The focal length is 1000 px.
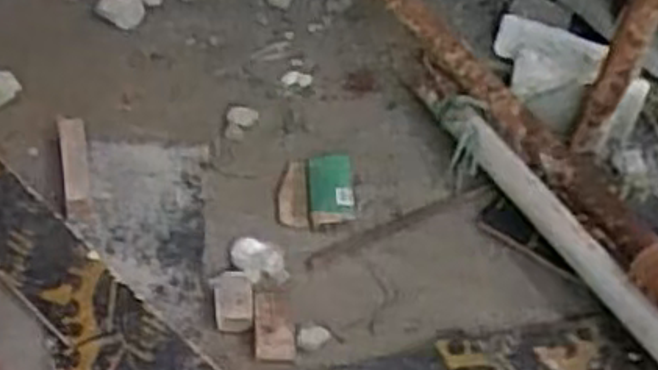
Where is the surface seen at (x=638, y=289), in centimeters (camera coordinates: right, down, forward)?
(40.2, 13.7, 132.5)

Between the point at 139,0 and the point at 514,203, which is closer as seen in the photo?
the point at 514,203

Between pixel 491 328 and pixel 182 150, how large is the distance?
0.511m

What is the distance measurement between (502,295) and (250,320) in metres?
0.354

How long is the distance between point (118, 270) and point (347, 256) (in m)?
0.317

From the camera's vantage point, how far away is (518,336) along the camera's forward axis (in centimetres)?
132.7

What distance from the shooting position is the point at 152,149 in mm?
1465

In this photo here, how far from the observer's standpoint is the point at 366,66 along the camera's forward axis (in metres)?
1.678

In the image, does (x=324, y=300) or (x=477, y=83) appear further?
(x=477, y=83)

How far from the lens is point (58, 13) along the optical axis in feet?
5.281

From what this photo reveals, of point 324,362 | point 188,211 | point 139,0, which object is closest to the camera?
point 324,362

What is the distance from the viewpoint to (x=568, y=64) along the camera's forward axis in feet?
5.497

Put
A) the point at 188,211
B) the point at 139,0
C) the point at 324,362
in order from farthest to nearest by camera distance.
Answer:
the point at 139,0
the point at 188,211
the point at 324,362

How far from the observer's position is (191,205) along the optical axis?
1.414 meters

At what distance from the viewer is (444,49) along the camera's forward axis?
1515 mm

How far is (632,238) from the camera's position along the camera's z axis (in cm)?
130.5

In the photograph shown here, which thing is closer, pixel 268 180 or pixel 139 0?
pixel 268 180

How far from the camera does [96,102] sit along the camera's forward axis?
1554 mm

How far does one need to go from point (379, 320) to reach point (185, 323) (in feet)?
0.856

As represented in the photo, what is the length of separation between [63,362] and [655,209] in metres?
0.869

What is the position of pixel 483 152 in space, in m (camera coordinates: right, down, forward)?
(0.223, -0.047, 1.466)

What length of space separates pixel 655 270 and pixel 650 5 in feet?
1.149

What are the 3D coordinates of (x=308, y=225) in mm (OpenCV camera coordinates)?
(-29, 57, 1403)
